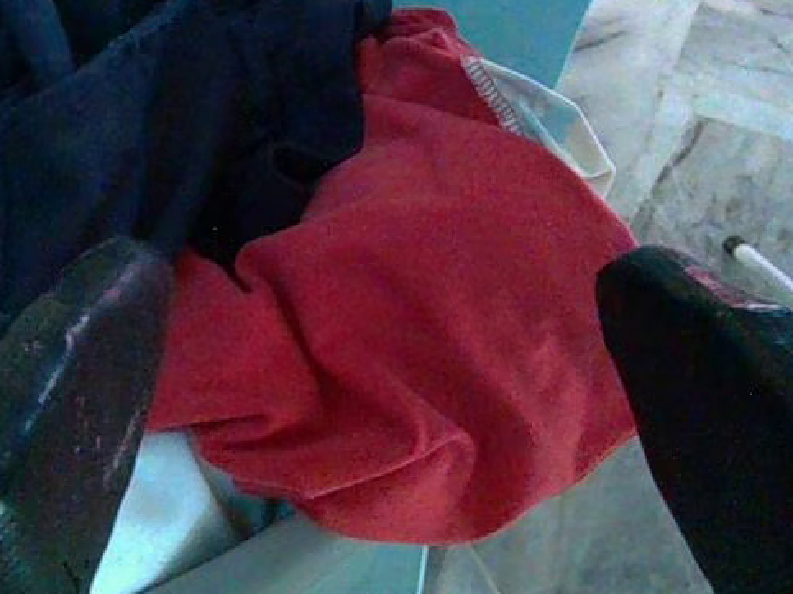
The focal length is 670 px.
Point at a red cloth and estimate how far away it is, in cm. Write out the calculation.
Pixel: (399, 373)
Endpoints: (280, 496), (560, 163)
Span in the image = sqrt((560 - 280)^2 + (496 - 163)^2) = 435 px
Physical span: about 11.0 cm
Depth = focal length * physical span / span in the image = 670 * 11.0 / 435 = 16.9 cm
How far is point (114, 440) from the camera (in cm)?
8.0
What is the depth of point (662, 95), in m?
1.111
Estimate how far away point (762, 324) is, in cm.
7.1
